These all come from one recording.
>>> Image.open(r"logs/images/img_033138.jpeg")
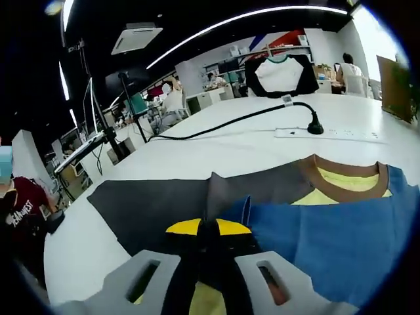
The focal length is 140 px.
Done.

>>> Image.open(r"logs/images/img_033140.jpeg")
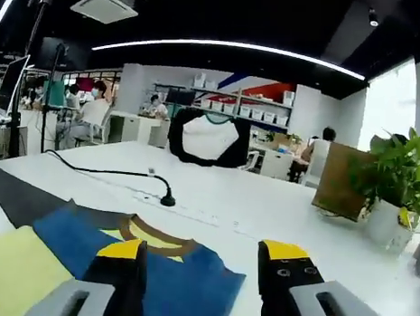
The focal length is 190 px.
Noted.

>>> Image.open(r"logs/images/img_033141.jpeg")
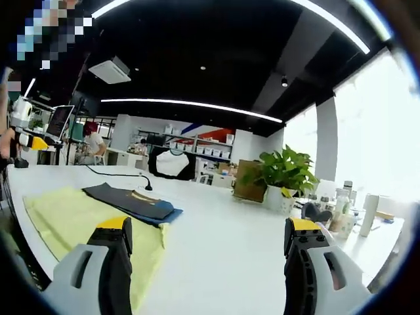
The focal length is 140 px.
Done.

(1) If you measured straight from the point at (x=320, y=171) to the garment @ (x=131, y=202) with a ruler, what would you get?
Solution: About 280.9 centimeters
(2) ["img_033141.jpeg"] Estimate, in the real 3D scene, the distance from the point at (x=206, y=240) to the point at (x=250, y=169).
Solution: About 65.7 centimeters
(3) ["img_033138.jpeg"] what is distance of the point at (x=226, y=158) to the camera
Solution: About 23.4 centimeters
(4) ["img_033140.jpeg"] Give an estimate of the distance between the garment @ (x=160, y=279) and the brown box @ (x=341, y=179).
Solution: About 66.8 centimeters
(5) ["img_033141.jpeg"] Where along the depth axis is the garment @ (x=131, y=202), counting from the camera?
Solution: About 38.6 centimeters
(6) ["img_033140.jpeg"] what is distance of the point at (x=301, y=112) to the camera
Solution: About 447.0 centimeters
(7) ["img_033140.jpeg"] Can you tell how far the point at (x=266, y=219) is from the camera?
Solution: About 47.0 centimeters
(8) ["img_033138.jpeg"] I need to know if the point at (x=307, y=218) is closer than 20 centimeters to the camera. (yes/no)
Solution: Yes
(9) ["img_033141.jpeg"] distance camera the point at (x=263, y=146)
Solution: About 531.6 centimeters
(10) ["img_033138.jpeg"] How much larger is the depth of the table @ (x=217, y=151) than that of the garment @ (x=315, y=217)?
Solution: About 17.7 centimeters
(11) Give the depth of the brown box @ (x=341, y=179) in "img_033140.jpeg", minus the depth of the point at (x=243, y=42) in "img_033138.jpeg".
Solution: -306.7 centimeters
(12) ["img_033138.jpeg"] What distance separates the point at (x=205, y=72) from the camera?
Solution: About 513.5 centimeters
